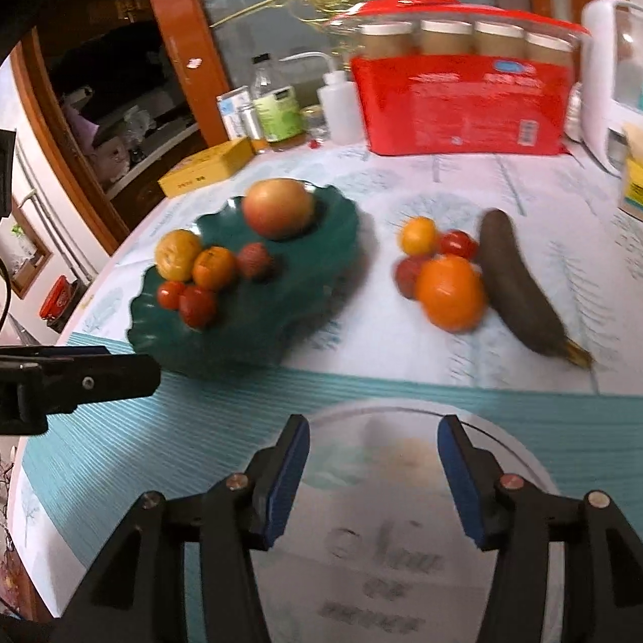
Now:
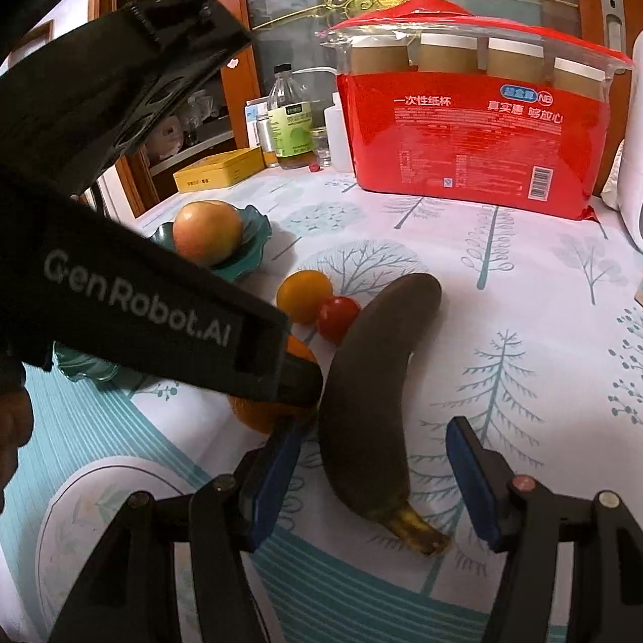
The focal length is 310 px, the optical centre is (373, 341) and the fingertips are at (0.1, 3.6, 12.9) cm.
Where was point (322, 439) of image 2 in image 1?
[508, 318]
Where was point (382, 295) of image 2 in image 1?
[488, 225]
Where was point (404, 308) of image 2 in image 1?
[508, 231]
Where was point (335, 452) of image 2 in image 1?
[525, 319]
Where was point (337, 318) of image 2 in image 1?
[466, 246]
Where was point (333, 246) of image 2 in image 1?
[397, 202]
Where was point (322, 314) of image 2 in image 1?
[453, 245]
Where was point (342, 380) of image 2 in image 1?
[503, 281]
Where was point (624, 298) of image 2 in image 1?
[611, 208]
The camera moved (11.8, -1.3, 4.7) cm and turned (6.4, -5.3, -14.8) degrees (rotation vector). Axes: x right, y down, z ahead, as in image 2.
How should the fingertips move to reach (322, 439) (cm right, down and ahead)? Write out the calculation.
In image 1: (508, 318)
Lens distortion: too large to triangulate
Estimated depth ≈ 11.8 cm
Right of the camera ≈ -2.0 cm
Down from the camera ≈ 3.9 cm
Offset = (right, down, depth) − fingertips = (-2.0, 3.9, 11.8) − (0.1, 3.6, 12.9) = (-2.1, 0.3, -1.1) cm
Between the fingers? maybe
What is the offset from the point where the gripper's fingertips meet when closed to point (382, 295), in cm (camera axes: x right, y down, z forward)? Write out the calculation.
In image 1: (488, 225)
Lens distortion: too large to triangulate
Estimated depth ≈ 16.4 cm
Right of the camera = (x − centre x) × depth / focal length = (382 − 373) × 16.4 / 310 = 0.5 cm
Down from the camera = (y − centre y) × depth / focal length = (295 − 341) × 16.4 / 310 = -2.4 cm
Offset = (right, down, depth) − fingertips = (0.5, -2.4, 16.4) − (0.1, 3.6, 12.9) = (0.4, -6.0, 3.5) cm
Between the fingers? no
